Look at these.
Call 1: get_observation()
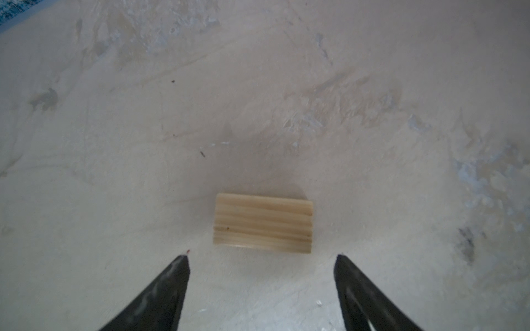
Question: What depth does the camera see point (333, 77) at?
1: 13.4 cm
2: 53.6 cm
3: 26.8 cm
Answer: 1

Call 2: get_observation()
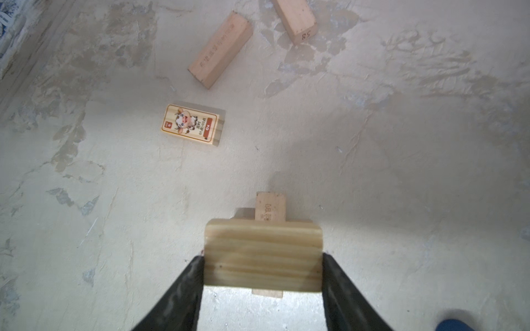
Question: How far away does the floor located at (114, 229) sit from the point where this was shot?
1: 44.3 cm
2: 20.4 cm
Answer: 2

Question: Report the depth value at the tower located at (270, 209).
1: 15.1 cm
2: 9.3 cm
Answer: 1

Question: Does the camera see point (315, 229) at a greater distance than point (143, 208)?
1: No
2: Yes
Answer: 1

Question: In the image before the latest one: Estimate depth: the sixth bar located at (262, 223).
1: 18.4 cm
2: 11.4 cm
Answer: 2

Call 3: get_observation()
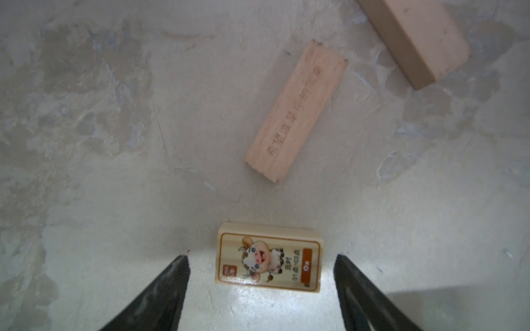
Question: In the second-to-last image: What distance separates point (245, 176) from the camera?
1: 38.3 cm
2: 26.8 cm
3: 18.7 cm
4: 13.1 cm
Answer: 3

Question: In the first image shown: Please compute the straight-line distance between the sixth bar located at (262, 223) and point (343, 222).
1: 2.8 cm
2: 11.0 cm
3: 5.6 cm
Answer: 3

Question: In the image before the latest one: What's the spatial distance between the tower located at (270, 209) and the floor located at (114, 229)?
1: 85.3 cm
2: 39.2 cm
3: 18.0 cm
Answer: 3

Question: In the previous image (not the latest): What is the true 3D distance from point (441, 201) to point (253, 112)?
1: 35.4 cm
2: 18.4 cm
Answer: 2

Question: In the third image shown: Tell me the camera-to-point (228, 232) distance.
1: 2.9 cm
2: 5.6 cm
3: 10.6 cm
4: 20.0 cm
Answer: 3

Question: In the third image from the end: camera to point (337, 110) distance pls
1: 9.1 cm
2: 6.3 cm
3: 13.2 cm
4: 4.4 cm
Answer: 3

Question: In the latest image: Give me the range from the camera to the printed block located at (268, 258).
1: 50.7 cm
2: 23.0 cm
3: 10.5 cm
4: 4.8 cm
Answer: 3

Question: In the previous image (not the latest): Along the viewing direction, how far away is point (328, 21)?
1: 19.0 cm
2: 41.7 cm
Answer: 1

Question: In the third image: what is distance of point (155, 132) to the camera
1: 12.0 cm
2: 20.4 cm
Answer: 1

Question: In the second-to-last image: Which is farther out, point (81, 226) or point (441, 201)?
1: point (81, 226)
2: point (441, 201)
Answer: 1

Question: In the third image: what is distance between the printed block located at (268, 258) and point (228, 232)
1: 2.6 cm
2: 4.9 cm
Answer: 1

